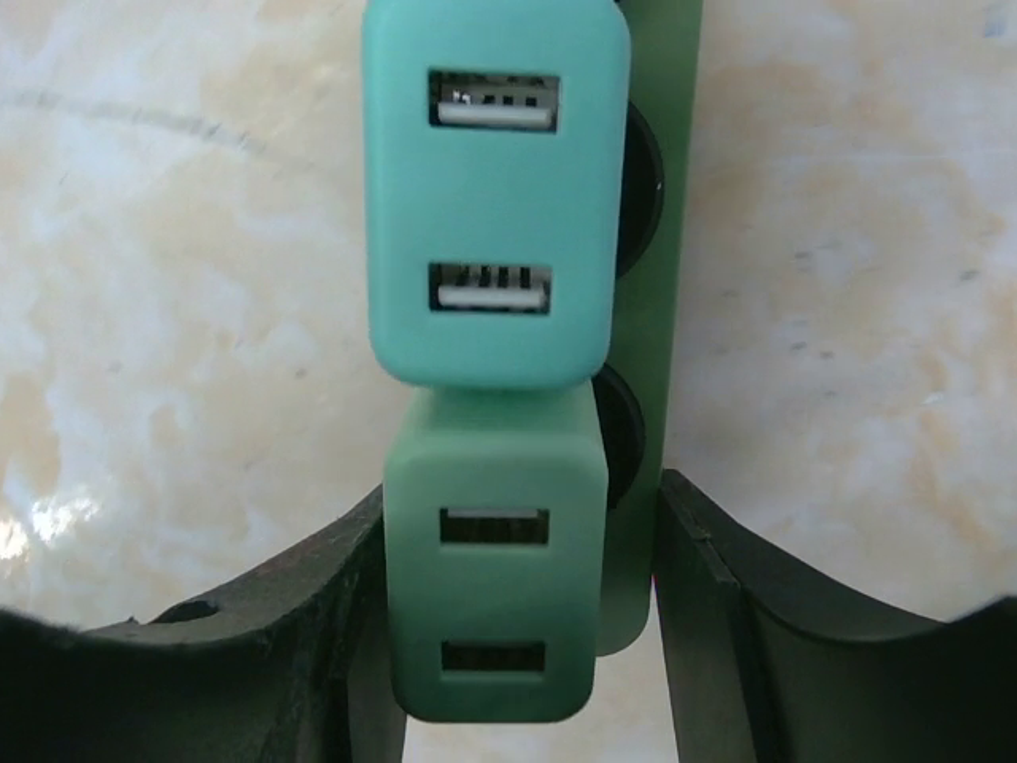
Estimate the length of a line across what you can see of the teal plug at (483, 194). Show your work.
Physical span ≈ 2.7 cm
Endpoints: (366, 194), (618, 194)
Span in pixels = 618 - 366 = 252 px
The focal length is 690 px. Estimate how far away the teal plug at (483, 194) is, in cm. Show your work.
Depth = focal length · physical span / span in pixels = 690 · 2.7 / 252 = 7.4 cm
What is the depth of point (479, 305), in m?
0.08
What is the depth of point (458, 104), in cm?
7.3
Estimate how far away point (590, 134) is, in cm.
7.3
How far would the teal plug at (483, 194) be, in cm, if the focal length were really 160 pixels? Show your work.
Depth = focal length · physical span / span in pixels = 160 · 2.7 / 252 = 1.7 cm
